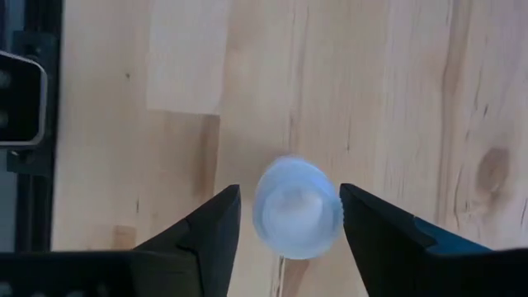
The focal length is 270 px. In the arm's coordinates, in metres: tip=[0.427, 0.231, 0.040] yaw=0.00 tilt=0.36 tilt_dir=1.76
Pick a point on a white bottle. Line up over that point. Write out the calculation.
White bottle: pixel (298, 207)
Spot straight below the gripper: (294, 194)
Error right in the picture ~ 0.000 m
Error up in the picture ~ -0.001 m
Picture right, in the arm's axes = (cos(yaw), sin(yaw)) = (cos(0.00), sin(0.00)) = (1.000, 0.000)
Picture up, in the arm's axes = (-sin(yaw), cos(yaw)) = (0.000, 1.000)
Move = error right * picture right + error up * picture up = 0.000 * (1.000, 0.000) + (-0.001) * (0.000, 1.000) = (0.000, -0.001) m
Goal = tip + move = (0.427, 0.231) + (0.000, -0.001) = (0.427, 0.230) m
Length of the move = sqrt(0.000**2 + (-0.001)**2) = 0.001 m
Lined up to begin with (within 0.02 m)? 0.001 < 0.02, so yes
